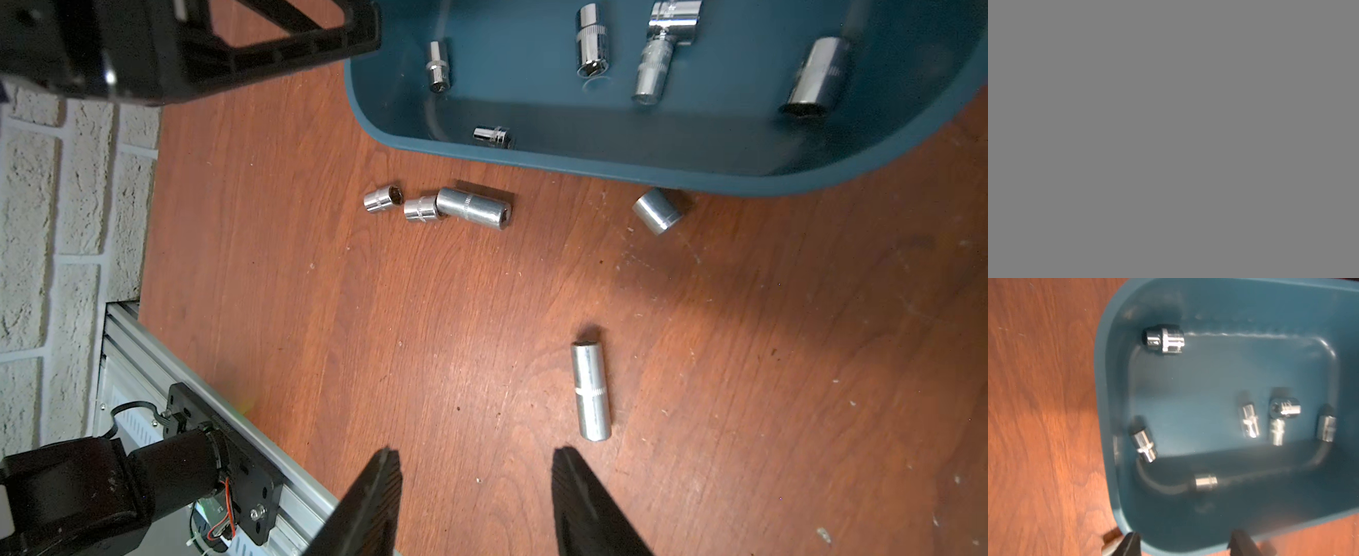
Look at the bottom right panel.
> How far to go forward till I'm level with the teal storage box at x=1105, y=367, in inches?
1.6 in
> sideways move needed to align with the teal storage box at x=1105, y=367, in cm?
Left 4.4 cm
